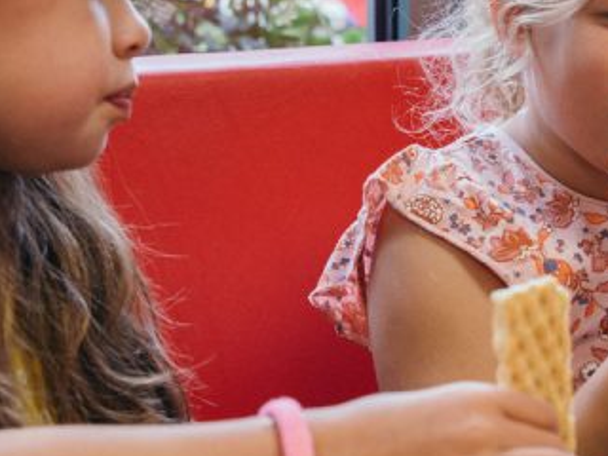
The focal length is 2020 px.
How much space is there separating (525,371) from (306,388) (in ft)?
2.90

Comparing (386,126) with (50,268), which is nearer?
(50,268)

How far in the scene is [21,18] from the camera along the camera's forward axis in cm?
126

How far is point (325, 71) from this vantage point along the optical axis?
1.87 metres

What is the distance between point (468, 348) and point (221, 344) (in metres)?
0.25

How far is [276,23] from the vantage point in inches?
96.9

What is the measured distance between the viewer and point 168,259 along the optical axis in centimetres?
178

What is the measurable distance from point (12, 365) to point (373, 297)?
1.51ft

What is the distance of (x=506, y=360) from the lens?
1.00 metres

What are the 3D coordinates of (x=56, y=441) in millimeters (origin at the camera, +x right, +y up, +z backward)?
(-118, -101, -959)

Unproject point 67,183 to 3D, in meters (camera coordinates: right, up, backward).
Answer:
(-0.18, 0.03, -1.49)

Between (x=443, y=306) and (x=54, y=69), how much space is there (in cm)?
56

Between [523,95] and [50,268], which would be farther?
[523,95]

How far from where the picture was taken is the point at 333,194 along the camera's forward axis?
1880mm

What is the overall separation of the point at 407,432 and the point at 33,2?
1.42ft

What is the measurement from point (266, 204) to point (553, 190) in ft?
0.85

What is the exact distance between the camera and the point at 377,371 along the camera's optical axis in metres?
1.74

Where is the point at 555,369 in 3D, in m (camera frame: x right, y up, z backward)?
(0.13, -0.07, -1.03)

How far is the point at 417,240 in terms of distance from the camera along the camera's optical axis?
1.73m

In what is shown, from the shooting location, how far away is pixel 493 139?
184 centimetres
